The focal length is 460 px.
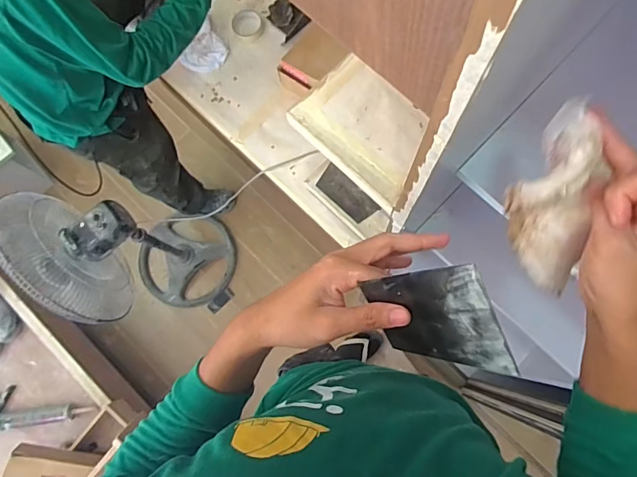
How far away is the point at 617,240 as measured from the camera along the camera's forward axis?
1.050ft

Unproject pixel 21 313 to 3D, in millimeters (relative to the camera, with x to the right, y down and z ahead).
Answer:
(-935, 237, 1472)

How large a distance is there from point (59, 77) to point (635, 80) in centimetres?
104.1

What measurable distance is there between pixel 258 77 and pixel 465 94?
1.028 m

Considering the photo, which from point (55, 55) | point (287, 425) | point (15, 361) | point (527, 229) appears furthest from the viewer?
point (15, 361)

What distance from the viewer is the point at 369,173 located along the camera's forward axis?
1.996 feet

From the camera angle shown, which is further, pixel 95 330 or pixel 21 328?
pixel 95 330

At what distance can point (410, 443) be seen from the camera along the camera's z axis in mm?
320

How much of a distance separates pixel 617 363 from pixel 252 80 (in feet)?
3.624

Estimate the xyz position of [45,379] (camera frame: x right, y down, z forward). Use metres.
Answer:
(-0.840, 0.435, 1.439)

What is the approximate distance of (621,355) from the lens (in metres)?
0.340

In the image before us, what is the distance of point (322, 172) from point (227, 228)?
112.0cm

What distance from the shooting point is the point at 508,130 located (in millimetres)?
649

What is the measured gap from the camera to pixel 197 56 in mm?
1221

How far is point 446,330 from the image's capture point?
35.7 centimetres

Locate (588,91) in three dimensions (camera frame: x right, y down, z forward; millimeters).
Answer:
(411, -223, 683)

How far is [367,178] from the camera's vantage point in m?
0.610

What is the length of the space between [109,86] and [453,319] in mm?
1010

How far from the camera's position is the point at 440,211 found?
1.010m

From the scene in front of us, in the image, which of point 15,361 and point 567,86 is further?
point 15,361

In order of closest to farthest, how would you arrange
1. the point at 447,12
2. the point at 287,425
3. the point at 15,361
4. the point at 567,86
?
the point at 447,12, the point at 287,425, the point at 567,86, the point at 15,361

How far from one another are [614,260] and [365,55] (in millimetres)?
237

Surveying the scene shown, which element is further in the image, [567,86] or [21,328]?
[21,328]
